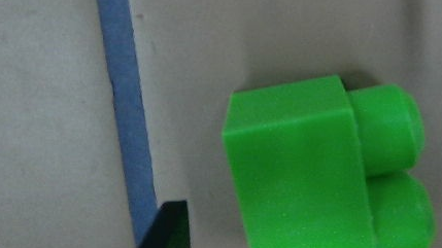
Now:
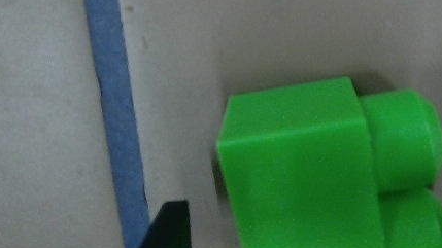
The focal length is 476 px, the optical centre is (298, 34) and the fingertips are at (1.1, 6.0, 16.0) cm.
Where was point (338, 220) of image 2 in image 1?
[331, 201]
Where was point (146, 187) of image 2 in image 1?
[155, 180]
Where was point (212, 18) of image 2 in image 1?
[214, 23]
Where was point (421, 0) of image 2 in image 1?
[400, 5]
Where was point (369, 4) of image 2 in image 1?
[354, 9]
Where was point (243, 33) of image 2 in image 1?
[242, 36]
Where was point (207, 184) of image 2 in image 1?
[211, 175]
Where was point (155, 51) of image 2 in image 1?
[162, 55]
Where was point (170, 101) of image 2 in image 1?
[176, 99]
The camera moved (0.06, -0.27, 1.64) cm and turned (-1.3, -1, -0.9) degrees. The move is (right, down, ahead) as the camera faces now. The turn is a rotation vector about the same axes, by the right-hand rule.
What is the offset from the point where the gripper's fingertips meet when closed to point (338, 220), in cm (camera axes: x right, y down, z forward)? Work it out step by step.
Same point in image 1: (331, 201)
Lens distortion: small
Corrected for the turn = (331, 201) rotated by (1.3, 1, 0.9) degrees = (337, 190)
Shift in y = 190 - 220 = -30 px
Pixels from centre = 190 - 34 = 156 px
Depth = (focal length * move down - pixels from centre * move ahead) / shift = (476 * (-0.27) - 156 * 1.64) / (-30) = (-128.52 - 255.84) / (-30) = -384.36 / (-30) = 12.8 cm
Right of the camera = (x - centre x) * depth / focal length = (338 - 298) * 12.8 / 476 = 1.1 cm
Down from the camera = (y - centre y) * depth / focal length = (220 - 34) * 12.8 / 476 = 5.0 cm
Offset = (right, down, depth) - fingertips = (1.1, 5.0, 12.8) - (1.1, 6.0, 16.0) = (0.0, -1.0, -3.2) cm
Between the fingers? maybe
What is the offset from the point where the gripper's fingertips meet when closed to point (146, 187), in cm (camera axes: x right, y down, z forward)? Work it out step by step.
Same point in image 1: (155, 180)
Lens distortion: small
Corrected for the turn = (155, 180) rotated by (1.3, 1, 0.9) degrees = (163, 165)
Shift in y = 165 - 187 = -22 px
Pixels from centre = 165 - 34 = 131 px
Depth = (focal length * move down - pixels from centre * move ahead) / shift = (476 * (-0.27) - 131 * 1.64) / (-22) = (-128.52 - 214.84) / (-22) = -343.36 / (-22) = 15.6 cm
Right of the camera = (x - centre x) * depth / focal length = (146 - 298) * 15.6 / 476 = -5.0 cm
Down from the camera = (y - centre y) * depth / focal length = (187 - 34) * 15.6 / 476 = 5.0 cm
Offset = (right, down, depth) - fingertips = (-5.0, 5.0, 15.6) - (1.1, 6.0, 16.0) = (-6.1, -1.0, -0.4) cm
Between the fingers? no
